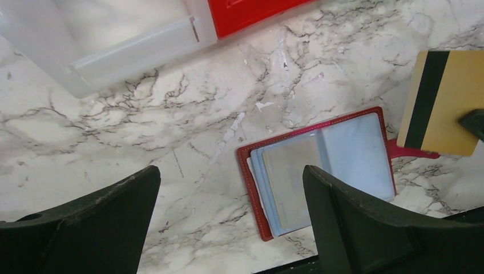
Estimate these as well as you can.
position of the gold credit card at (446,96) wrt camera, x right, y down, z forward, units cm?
(15.5, -3.3, 18.8)
